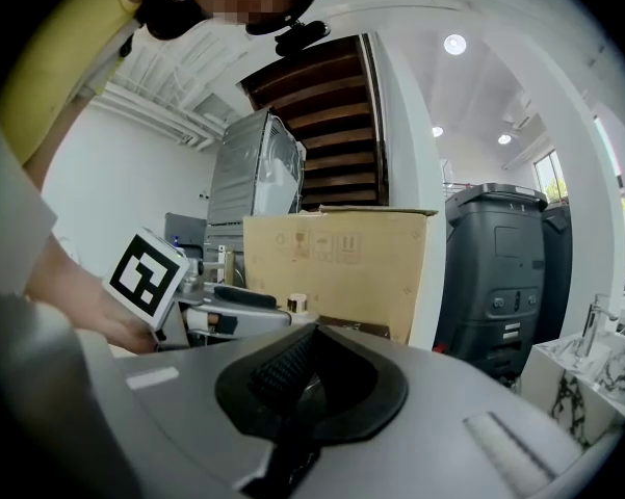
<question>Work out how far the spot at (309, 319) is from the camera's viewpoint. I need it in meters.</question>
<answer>0.213</answer>
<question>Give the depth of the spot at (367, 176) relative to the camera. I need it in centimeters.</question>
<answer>183.0</answer>
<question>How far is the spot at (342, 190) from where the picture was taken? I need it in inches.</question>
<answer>85.7</answer>
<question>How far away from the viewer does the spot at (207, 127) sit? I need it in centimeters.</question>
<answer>164.7</answer>
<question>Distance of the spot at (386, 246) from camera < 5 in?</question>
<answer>No.</answer>
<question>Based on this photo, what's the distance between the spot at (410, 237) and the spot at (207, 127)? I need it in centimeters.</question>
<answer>274.0</answer>
